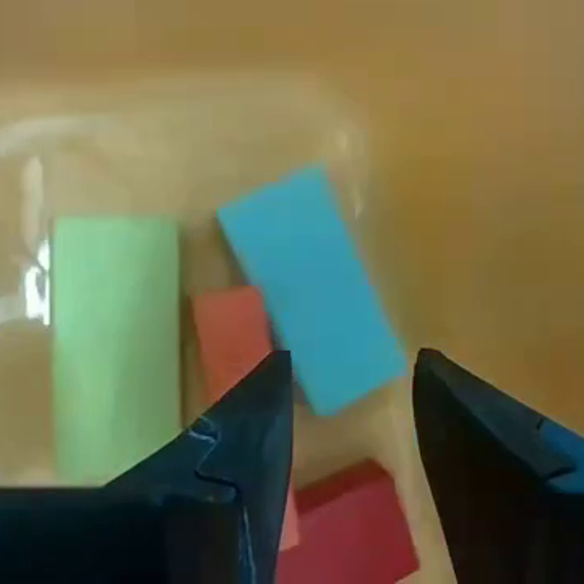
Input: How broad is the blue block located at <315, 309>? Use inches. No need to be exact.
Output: About 1 inch across.
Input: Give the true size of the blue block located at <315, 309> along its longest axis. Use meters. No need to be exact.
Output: It's 0.05 meters long.
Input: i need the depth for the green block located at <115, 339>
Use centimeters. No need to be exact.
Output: About 12 centimeters.
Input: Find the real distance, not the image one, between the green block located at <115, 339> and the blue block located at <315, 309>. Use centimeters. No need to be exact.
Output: About 4 centimeters.
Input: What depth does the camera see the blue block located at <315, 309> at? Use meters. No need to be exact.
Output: I'd say 0.12 meters.
